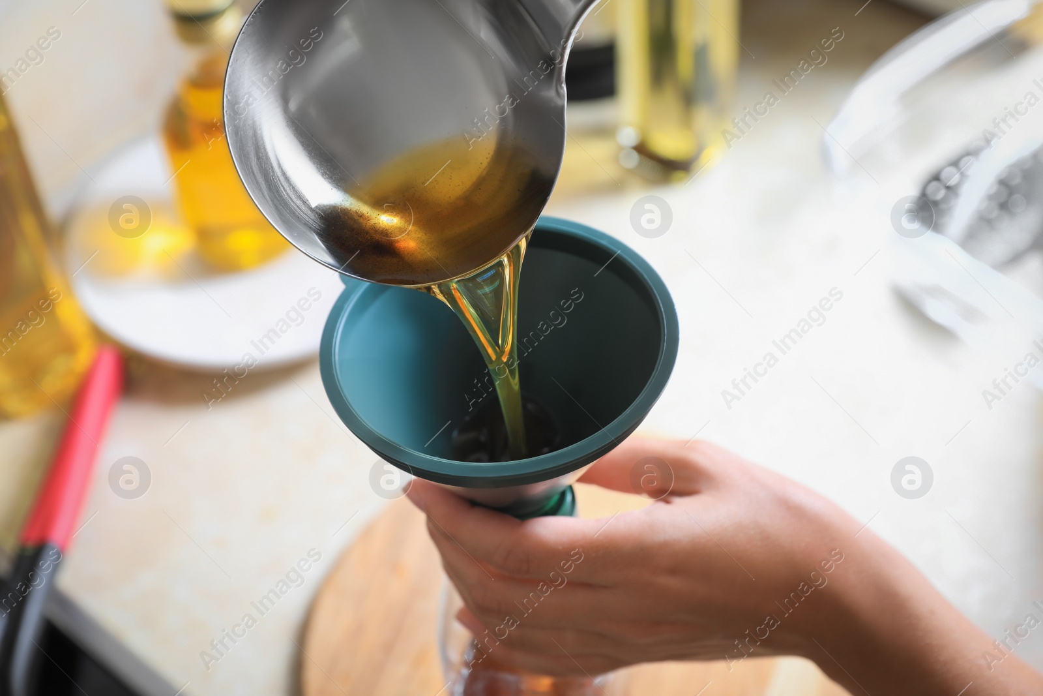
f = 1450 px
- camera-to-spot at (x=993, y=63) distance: 24.8 in
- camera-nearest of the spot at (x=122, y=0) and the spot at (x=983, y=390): the spot at (x=983, y=390)
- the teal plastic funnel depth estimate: 18.3 in
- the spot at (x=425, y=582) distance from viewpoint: 20.7 in
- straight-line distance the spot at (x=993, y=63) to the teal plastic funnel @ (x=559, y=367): 11.2 in
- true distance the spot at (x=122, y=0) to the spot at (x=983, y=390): 16.3 in
